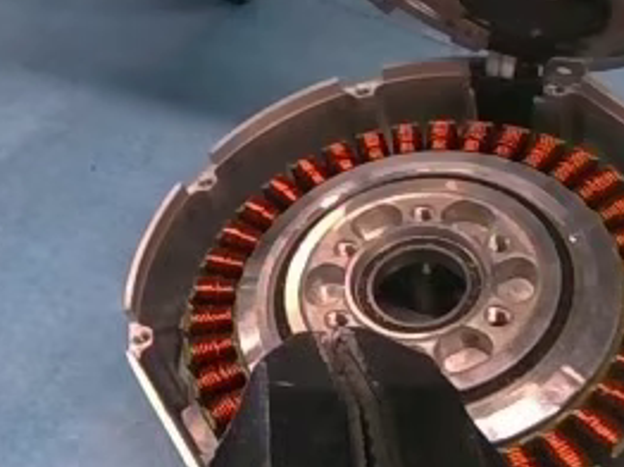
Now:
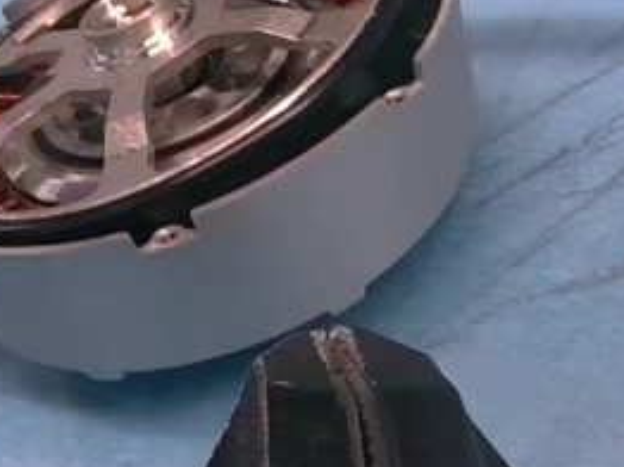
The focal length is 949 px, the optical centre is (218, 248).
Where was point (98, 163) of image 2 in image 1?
hidden
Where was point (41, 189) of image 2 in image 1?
hidden
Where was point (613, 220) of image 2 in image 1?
out of view
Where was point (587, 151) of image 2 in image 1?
out of view
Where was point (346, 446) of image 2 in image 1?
on the gripper
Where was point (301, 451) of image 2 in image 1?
on the gripper
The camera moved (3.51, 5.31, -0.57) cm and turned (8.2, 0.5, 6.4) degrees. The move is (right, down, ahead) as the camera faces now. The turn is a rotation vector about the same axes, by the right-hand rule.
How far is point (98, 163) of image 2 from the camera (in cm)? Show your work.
In image 1: hidden, so can't triangulate
Estimated depth: about 13.0 cm
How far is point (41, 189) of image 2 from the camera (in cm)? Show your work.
In image 1: hidden, so can't triangulate
Estimated depth: about 12.9 cm
